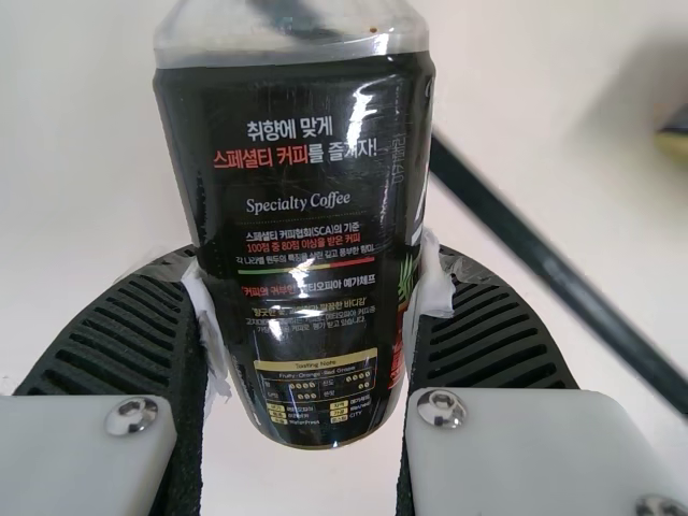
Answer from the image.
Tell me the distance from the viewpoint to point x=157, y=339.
approximately 8.6 cm
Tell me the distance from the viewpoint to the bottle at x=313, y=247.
approximately 8.8 cm
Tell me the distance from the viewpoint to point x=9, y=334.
approximately 30.9 cm
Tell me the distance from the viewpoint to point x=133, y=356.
approximately 8.1 cm
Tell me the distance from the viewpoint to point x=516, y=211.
approximately 23.2 cm
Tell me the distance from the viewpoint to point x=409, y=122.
approximately 8.2 cm
